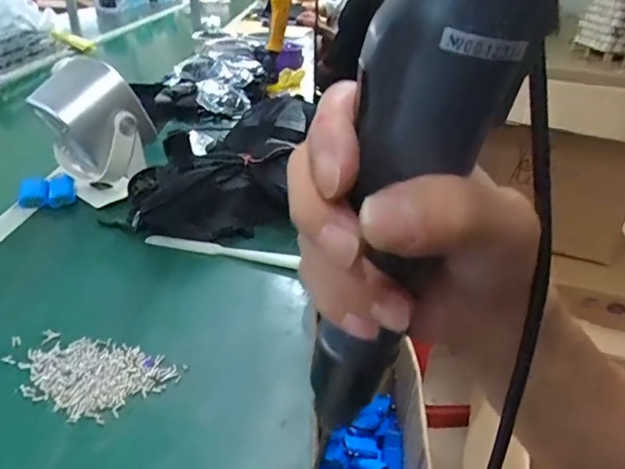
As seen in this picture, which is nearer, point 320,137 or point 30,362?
point 320,137

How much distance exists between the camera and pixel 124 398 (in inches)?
16.91

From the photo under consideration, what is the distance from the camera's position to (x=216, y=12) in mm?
2135

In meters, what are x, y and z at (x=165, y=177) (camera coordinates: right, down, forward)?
(-0.193, -0.075, 0.662)

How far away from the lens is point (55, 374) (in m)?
0.45

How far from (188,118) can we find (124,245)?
1.670 feet

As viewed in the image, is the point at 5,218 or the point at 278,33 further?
the point at 278,33

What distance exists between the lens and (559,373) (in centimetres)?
25.9

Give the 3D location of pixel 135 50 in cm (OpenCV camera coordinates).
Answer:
(-90.5, -94.1, 257.5)

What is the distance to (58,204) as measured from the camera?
70.8 centimetres

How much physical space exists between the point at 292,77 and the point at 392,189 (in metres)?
1.26

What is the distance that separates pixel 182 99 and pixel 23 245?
1.764 feet

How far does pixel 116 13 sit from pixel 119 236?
82.65 inches

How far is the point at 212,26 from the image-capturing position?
2152 mm

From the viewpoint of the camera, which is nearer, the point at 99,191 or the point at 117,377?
the point at 117,377

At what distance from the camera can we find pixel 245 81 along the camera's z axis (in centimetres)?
116.0

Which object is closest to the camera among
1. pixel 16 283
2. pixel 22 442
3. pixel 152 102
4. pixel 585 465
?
pixel 585 465

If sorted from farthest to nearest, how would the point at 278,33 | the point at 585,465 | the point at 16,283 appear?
1. the point at 278,33
2. the point at 16,283
3. the point at 585,465

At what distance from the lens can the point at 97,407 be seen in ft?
1.38

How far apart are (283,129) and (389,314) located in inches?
29.34

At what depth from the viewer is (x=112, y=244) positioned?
2.080 ft

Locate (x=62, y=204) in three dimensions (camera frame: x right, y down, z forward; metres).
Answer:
(-0.350, -0.042, 0.706)

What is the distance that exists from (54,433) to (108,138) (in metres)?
0.41
